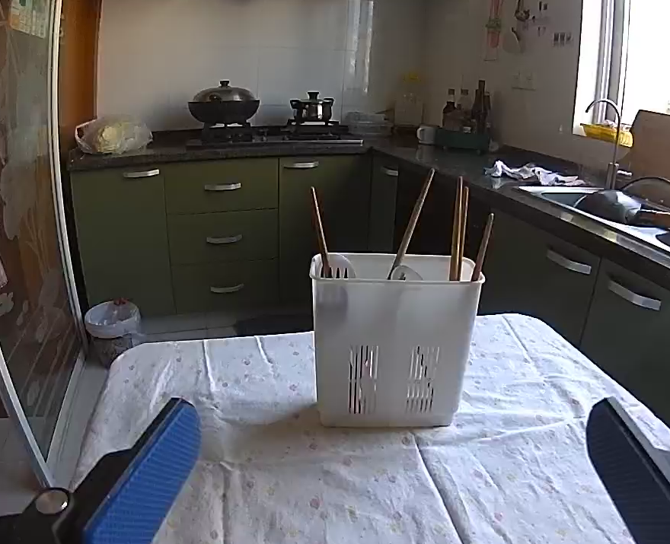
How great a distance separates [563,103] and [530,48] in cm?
32.0

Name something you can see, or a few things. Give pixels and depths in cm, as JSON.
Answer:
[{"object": "white plastic holder", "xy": [397, 342], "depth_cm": 39.5}]

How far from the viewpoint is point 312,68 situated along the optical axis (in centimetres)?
228.7

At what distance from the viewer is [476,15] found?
1939 millimetres

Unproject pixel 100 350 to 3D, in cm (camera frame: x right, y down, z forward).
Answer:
(-95.5, 31.0, 171.3)

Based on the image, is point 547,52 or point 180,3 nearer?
point 547,52

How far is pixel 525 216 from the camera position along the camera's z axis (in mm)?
1017

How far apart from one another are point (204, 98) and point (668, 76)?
71.30 inches

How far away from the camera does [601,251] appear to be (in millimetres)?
794

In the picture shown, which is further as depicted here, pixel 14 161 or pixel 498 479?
pixel 14 161

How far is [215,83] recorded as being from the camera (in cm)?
217.3

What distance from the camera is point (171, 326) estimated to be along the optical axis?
6.601 ft

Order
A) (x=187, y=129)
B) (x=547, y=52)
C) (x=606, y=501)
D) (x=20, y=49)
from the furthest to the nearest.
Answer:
1. (x=187, y=129)
2. (x=547, y=52)
3. (x=20, y=49)
4. (x=606, y=501)

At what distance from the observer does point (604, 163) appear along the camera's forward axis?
1.394 m

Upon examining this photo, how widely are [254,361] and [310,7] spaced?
2183 millimetres

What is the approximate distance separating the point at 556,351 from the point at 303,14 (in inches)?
86.63

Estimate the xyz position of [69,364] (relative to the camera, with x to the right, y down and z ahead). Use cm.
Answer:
(-103.1, 34.6, 157.4)

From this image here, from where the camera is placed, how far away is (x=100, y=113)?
205.3 centimetres
